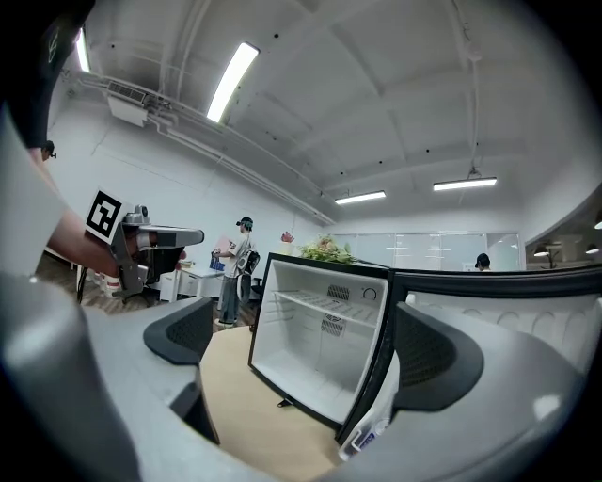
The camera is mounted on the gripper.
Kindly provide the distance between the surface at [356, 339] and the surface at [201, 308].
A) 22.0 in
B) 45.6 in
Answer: A
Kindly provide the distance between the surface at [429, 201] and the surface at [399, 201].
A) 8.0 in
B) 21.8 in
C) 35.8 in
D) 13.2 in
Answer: C
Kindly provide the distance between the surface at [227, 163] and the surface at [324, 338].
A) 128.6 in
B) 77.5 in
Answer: A
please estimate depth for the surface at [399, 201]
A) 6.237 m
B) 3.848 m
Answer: B
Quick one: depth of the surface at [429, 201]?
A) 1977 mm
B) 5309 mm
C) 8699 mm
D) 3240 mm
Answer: D
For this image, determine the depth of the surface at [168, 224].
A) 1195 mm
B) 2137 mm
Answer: B
